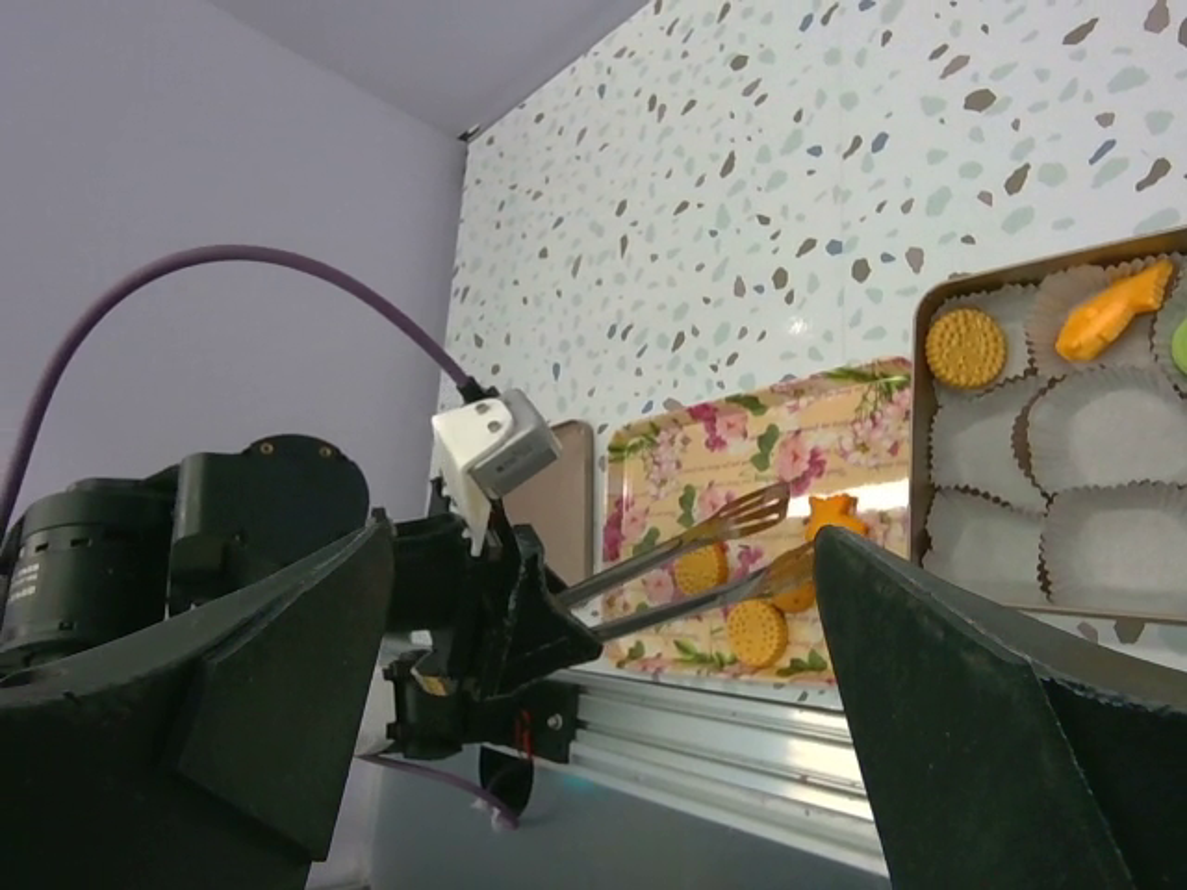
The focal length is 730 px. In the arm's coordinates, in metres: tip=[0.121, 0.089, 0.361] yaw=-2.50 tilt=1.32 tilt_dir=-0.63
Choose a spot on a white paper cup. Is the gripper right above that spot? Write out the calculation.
White paper cup: at (983, 551)
Going straight down, the gripper lands at: (1118, 631)
Offset right in the image ≈ -0.055 m
Offset up in the image ≈ 0.048 m
Image right, in the arm's axes = (cos(yaw), sin(yaw)) = (cos(-2.50), sin(-2.50)) = (-0.801, -0.598)
Image up, in the arm's axes = (-sin(yaw), cos(yaw)) = (0.598, -0.801)
Move = offset right × image right + offset up × image up = -0.055 × (-0.801, -0.598) + 0.048 × (0.598, -0.801) = (0.073, -0.006) m
New position = tip + move = (0.121, 0.089) + (0.073, -0.006) = (0.194, 0.083) m
Length of the move = √(0.073² + (-0.006)²) = 0.073 m
Lined up (within 0.02 m)? 0.073 ≥ 0.02, so no
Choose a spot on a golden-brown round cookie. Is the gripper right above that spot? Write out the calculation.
Golden-brown round cookie: at (967, 342)
Going straight down, the gripper lands at: (1118, 631)
Offset right in the image ≈ -0.038 m
Offset up in the image ≈ 0.166 m
Image right, in the arm's axes = (cos(yaw), sin(yaw)) = (cos(-2.50), sin(-2.50)) = (-0.801, -0.598)
Image up, in the arm's axes = (-sin(yaw), cos(yaw)) = (0.598, -0.801)
Move = offset right × image right + offset up × image up = -0.038 × (-0.801, -0.598) + 0.166 × (0.598, -0.801) = (0.130, -0.110) m
New position = tip + move = (0.121, 0.089) + (0.130, -0.110) = (0.251, -0.021) m
Length of the move = √(0.130² + (-0.110)²) = 0.170 m
Lined up (within 0.02 m)? 0.170 ≥ 0.02, so no
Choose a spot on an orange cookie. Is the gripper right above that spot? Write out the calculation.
Orange cookie: at (698, 570)
Going straight down, the gripper lands at: (1118, 631)
Offset right in the image ≈ -0.268 m
Offset up in the image ≈ 0.062 m
Image right, in the arm's axes = (cos(yaw), sin(yaw)) = (cos(-2.50), sin(-2.50)) = (-0.801, -0.598)
Image up, in the arm's axes = (-sin(yaw), cos(yaw)) = (0.598, -0.801)
Move = offset right × image right + offset up × image up = -0.268 × (-0.801, -0.598) + 0.062 × (0.598, -0.801) = (0.252, 0.111) m
New position = tip + move = (0.121, 0.089) + (0.252, 0.111) = (0.373, 0.200) m
Length of the move = √(0.252² + 0.111²) = 0.275 m
Lined up (within 0.02 m)? 0.275 ≥ 0.02, so no
